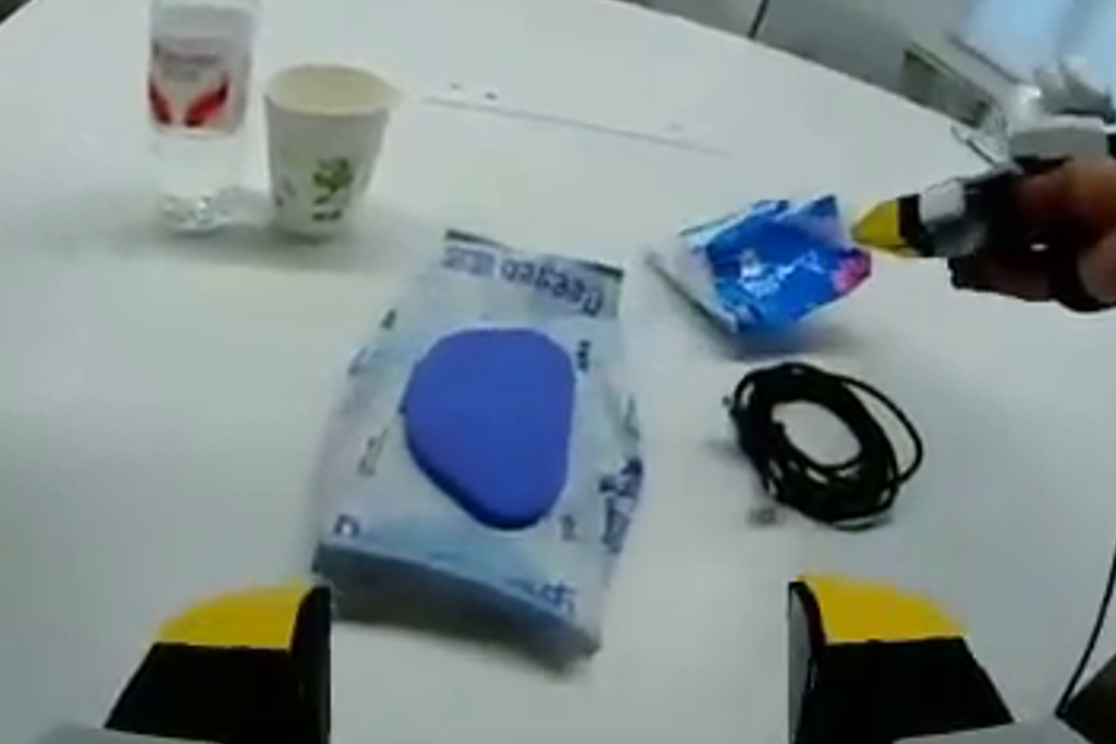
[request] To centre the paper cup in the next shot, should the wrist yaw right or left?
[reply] left
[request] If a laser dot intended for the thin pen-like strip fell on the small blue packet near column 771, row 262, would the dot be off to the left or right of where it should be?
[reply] right
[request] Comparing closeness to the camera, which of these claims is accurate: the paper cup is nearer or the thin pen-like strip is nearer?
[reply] the paper cup is nearer
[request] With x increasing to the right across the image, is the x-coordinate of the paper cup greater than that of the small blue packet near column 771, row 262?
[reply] no
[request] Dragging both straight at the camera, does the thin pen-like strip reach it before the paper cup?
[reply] no
